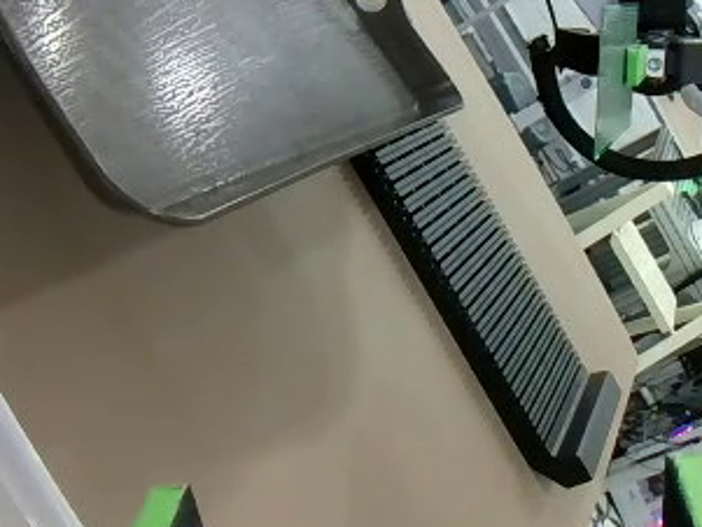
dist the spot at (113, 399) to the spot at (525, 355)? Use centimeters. 45.7 centimeters
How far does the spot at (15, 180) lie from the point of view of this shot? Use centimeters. 42.8 centimeters
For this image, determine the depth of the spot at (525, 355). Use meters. 0.778 meters
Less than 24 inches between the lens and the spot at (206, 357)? yes
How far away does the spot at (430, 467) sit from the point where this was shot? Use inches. 24.3 inches
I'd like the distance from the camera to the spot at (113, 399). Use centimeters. 42.2 centimeters
